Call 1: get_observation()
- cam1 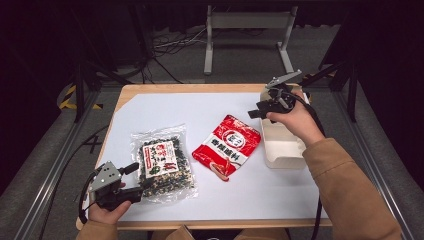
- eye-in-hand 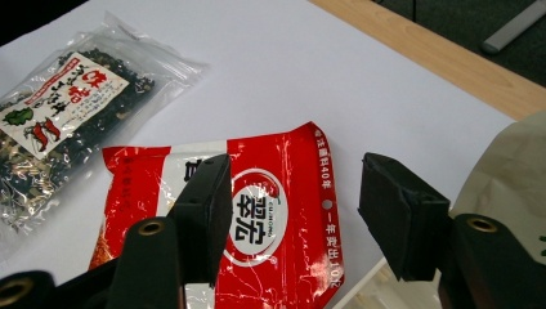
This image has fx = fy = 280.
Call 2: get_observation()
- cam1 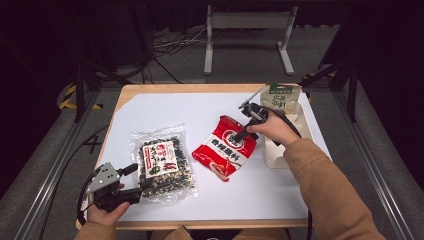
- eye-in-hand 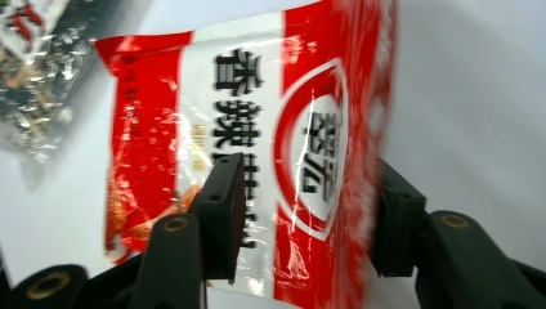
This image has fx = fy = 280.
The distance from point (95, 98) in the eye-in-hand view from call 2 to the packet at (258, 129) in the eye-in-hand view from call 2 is 13.6 centimetres.
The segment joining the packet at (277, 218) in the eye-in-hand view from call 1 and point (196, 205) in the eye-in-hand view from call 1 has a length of 17.0 centimetres.
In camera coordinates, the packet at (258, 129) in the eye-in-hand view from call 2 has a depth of 15.3 centimetres.
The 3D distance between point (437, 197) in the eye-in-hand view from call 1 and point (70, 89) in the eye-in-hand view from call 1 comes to 38.2 centimetres.
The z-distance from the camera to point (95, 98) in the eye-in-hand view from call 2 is 20.5 centimetres.
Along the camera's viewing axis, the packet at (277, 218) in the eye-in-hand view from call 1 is 23.3 centimetres out.
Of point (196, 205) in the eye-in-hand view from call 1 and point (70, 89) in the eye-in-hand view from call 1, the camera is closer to point (196, 205) in the eye-in-hand view from call 1.
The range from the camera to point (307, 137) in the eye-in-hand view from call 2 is 14.4 centimetres.
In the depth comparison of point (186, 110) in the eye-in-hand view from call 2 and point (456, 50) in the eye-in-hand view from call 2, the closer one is point (456, 50) in the eye-in-hand view from call 2.
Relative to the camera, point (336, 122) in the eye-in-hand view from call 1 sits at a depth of 28.4 centimetres.
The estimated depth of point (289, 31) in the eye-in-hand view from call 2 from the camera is 15.2 centimetres.
